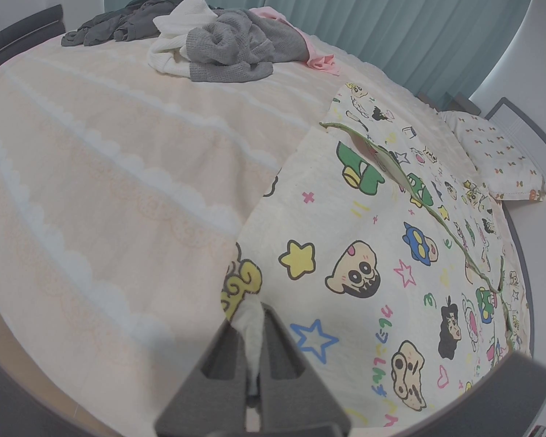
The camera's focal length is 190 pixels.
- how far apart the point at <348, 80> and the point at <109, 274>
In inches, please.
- Around 22.9 in
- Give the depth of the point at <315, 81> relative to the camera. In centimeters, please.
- Around 30.2 cm
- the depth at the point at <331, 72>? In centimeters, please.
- Around 38.6 cm
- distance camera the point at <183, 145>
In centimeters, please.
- Around 13.7 cm
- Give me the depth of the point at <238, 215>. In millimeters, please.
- Around 124 mm
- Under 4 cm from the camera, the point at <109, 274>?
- No
